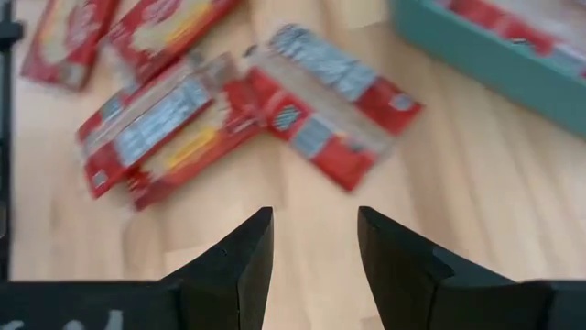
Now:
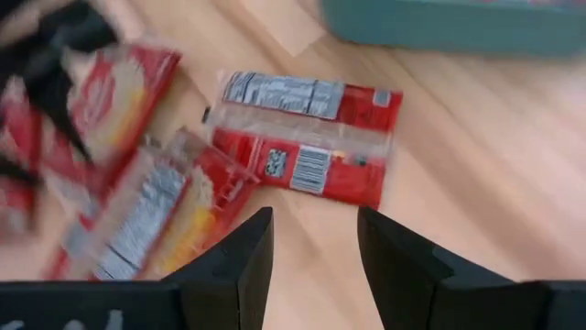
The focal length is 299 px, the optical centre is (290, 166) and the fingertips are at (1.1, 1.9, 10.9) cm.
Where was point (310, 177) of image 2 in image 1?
[308, 142]
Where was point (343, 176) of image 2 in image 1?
[335, 154]
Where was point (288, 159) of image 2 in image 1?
[298, 119]
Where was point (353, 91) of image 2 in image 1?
[383, 85]
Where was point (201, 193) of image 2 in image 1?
[217, 115]
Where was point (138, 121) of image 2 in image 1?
[193, 32]
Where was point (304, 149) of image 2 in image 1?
[314, 117]
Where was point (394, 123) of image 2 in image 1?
[402, 129]
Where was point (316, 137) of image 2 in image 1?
[329, 111]
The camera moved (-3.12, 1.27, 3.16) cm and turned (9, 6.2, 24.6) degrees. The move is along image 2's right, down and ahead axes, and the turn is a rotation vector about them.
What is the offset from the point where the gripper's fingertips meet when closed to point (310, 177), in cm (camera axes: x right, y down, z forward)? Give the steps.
Same point in image 1: (308, 142)
Lens distortion: small
Without the rotation = (308, 142) rotated by (-9, -6.2, -24.6) degrees = (275, 189)
Shift in x = 275 − 310 = -35 px
Pixels from centre = 275 − 290 = -15 px
Depth = (focal length × move right − pixels from centre × move ahead) / shift = (299 × (-3.12) − (-15) × 3.16) / (-35) = (-932.88 − (-47.4)) / (-35) = -885.48 / (-35) = 25.3 cm
Right of the camera = (x − centre x) × depth / focal length = (310 − 290) × 25.3 / 299 = 1.7 cm
Down from the camera = (y − centre y) × depth / focal length = (177 − 166) × 25.3 / 299 = 0.9 cm
Offset = (right, down, depth) − fingertips = (1.7, 0.9, 25.3) − (1.1, 1.9, 10.9) = (0.6, -1.0, 14.4) cm
Between the fingers? no
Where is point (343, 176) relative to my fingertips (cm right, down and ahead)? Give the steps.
Same point in image 1: (335, 154)
Lens distortion: small
Without the rotation = (335, 154) rotated by (-9, -6.2, -24.6) degrees = (304, 189)
Shift in x = 304 − 343 = -39 px
Pixels from centre = 304 − 290 = 14 px
Depth = (focal length × move right − pixels from centre × move ahead) / shift = (299 × (-3.12) − 14 × 3.16) / (-39) = (-932.88 − 44.24) / (-39) = -977.12 / (-39) = 25.1 cm
Right of the camera = (x − centre x) × depth / focal length = (343 − 290) × 25.1 / 299 = 4.4 cm
Down from the camera = (y − centre y) × depth / focal length = (176 − 166) × 25.1 / 299 = 0.8 cm
Offset = (right, down, depth) − fingertips = (4.4, 0.8, 25.1) − (1.1, 1.9, 10.9) = (3.3, -1.1, 14.2) cm
Between the fingers? no
